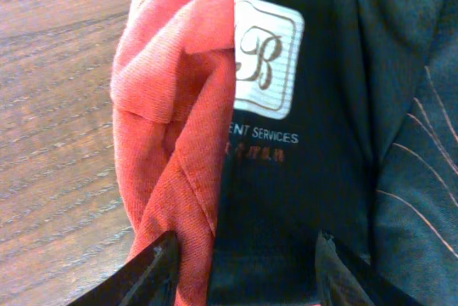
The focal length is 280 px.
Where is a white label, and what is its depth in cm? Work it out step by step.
Pixel: (269, 28)
Opposite edges: (236, 59), (296, 60)
Size in the image = sqrt((296 - 236)**2 + (60 - 59)**2) = 60 px
True size ~ 1.9 cm
Distance = focal length * true size / size in the image = 280 * 1.9 / 60 = 8.9 cm
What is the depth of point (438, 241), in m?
0.09
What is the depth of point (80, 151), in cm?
10.3
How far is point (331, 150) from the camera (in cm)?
9.1
